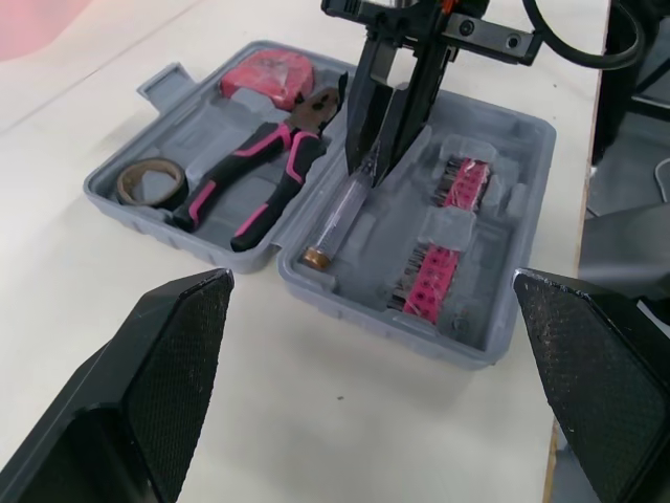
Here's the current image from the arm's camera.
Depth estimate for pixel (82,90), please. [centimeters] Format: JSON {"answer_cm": 31.7}
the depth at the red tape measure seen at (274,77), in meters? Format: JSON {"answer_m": 0.306}
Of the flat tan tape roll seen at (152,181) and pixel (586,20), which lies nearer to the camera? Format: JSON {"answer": "flat tan tape roll seen at (152,181)"}
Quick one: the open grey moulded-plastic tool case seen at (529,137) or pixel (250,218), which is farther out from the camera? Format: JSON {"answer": "open grey moulded-plastic tool case seen at (529,137)"}
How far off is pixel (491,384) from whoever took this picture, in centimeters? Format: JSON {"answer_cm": 19.7}
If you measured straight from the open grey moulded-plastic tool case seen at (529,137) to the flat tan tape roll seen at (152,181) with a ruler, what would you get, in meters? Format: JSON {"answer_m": 0.256}
